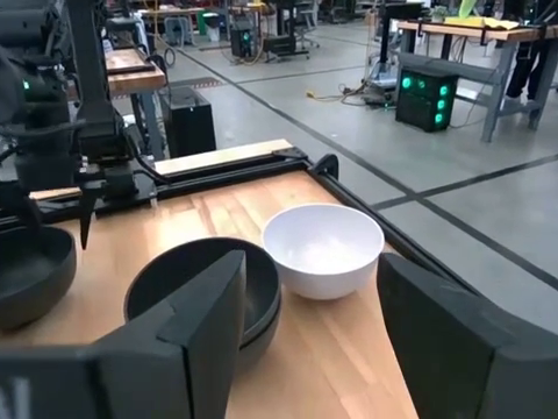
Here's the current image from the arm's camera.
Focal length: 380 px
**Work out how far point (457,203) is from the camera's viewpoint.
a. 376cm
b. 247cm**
b.

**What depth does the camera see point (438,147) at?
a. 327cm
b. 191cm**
a.

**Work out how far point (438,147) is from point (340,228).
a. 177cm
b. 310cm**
b.

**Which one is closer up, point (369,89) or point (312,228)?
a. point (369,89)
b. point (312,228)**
b.

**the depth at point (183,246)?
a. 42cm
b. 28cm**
a.

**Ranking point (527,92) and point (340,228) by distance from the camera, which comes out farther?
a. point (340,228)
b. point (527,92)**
b.

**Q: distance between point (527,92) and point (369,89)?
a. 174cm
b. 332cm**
a.

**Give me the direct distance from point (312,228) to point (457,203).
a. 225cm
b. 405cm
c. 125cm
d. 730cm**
a.

